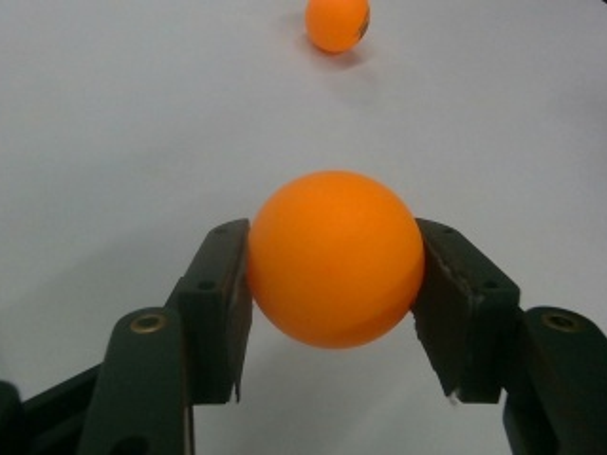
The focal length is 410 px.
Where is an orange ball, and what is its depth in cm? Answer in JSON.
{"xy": [336, 243], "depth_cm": 7.0}
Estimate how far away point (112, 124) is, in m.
0.20
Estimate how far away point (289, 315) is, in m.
0.08
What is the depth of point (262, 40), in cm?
25.8
